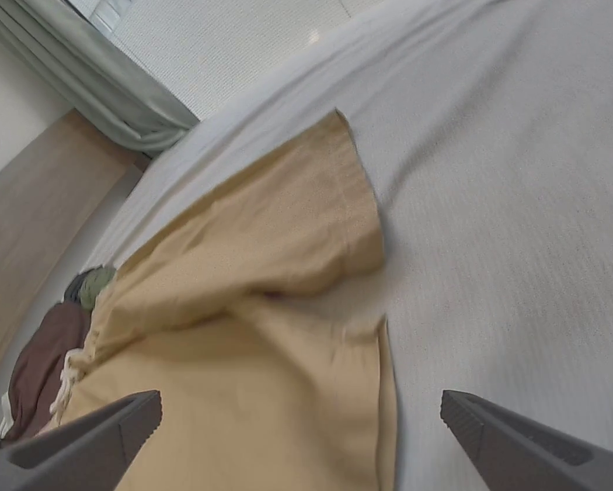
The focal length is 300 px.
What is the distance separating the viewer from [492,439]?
62 millimetres

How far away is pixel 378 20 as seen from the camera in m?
0.592

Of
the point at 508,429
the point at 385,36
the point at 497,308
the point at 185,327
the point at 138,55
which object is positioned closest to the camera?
the point at 508,429

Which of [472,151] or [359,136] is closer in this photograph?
[472,151]

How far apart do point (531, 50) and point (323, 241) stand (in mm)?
260

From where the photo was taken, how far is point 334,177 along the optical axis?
261mm

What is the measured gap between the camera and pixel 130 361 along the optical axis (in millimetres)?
286

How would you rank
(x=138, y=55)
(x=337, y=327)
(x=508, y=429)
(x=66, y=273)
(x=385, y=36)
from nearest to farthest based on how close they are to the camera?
(x=508, y=429), (x=337, y=327), (x=385, y=36), (x=66, y=273), (x=138, y=55)

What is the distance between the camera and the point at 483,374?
108mm

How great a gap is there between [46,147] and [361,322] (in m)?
1.417

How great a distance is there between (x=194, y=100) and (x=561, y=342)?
57.90 inches

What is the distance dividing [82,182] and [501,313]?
1.406 m

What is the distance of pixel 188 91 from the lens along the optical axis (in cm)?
120.9

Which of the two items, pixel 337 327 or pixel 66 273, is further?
pixel 66 273

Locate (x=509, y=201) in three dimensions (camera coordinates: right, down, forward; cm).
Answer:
(11.0, -2.3, 14.4)

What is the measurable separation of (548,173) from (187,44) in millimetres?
1366

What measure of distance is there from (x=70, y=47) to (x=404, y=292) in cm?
150.9

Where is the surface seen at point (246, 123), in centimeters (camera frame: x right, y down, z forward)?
(-12.8, -25.8, 60.7)

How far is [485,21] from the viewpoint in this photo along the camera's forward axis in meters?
0.287

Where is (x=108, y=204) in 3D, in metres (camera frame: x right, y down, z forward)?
(-0.866, -0.179, 1.166)

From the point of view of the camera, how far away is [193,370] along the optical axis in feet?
0.743

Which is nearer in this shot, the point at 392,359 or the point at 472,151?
the point at 392,359

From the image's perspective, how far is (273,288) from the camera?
0.182m
